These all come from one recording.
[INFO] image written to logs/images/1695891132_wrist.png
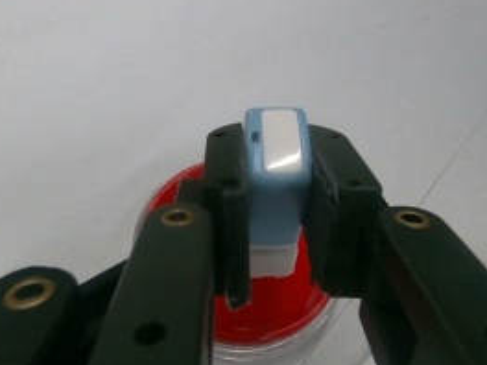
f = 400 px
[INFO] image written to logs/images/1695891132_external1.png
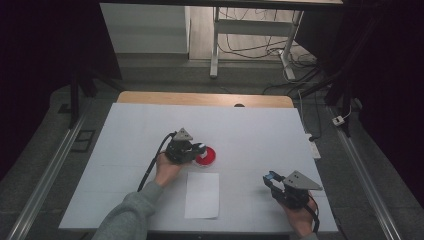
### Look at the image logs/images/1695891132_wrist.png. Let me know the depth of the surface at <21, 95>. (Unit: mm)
About 188 mm

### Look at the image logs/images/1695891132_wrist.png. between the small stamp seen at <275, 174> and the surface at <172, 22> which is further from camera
The surface at <172, 22>

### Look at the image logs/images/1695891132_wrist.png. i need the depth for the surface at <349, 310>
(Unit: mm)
About 151 mm

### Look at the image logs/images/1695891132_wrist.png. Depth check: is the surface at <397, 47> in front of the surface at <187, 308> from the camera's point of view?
No

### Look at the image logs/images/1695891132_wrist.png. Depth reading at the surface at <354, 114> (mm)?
About 216 mm

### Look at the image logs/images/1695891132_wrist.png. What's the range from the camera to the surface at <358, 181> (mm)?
About 85 mm

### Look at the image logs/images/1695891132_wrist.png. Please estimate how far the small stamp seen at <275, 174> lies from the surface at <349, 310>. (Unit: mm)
About 81 mm

